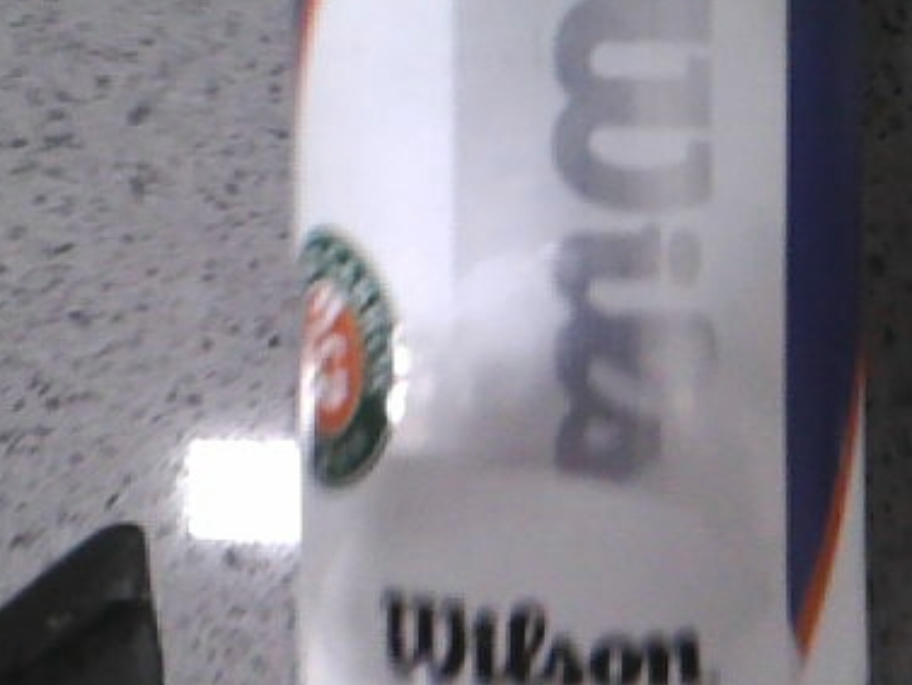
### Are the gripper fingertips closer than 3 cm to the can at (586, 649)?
Yep.

